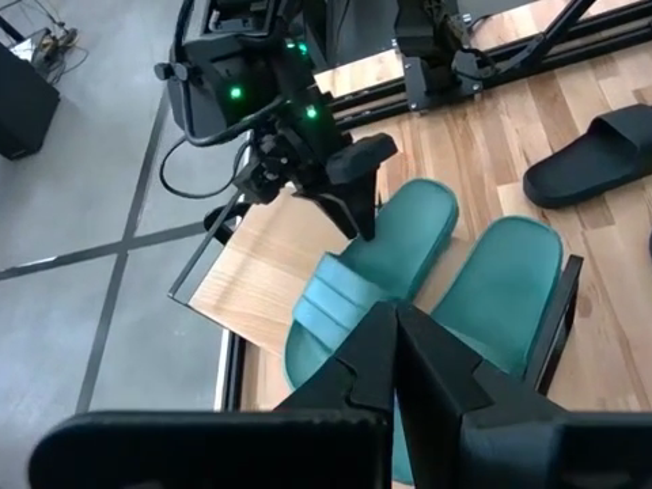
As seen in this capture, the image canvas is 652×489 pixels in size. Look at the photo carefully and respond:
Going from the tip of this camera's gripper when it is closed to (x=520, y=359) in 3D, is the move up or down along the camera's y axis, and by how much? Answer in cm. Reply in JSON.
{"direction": "down", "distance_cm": 7.2}

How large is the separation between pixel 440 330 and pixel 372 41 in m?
2.151

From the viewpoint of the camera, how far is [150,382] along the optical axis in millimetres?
1811

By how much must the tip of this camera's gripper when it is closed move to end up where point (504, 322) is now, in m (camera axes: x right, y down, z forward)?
(0.133, 0.046, 0.252)

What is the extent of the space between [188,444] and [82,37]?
4.730 m

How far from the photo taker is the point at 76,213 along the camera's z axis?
262.2 centimetres

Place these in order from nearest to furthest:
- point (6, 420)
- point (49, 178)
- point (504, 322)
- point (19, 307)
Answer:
point (504, 322)
point (6, 420)
point (19, 307)
point (49, 178)

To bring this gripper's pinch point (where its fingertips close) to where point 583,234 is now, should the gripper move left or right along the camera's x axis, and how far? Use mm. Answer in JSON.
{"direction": "right", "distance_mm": 318}

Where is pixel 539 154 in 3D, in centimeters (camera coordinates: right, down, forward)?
(31.9, -13.5, 63.0)

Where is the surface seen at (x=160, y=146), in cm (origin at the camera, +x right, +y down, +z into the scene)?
(-94.6, -56.9, 262.2)

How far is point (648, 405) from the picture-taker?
0.433 metres

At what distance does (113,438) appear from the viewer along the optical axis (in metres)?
0.034

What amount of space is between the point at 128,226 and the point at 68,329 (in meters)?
0.571

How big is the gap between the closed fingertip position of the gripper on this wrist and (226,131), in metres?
0.289

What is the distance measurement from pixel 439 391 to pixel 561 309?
0.339 meters

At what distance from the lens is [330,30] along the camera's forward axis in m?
2.005

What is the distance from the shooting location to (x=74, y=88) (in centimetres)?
347.1

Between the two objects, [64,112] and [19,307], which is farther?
[64,112]

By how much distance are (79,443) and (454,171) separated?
2.270 ft

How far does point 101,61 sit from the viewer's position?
3.519m

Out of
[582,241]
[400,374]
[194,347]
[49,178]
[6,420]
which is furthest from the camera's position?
[49,178]

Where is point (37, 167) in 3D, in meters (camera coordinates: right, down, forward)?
(-1.913, -0.511, 3.069)

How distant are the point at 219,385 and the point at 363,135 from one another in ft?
1.582

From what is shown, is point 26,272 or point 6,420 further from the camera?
point 26,272

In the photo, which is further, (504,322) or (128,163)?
(128,163)

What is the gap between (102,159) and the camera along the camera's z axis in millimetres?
2798

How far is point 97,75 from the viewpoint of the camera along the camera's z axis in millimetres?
3428
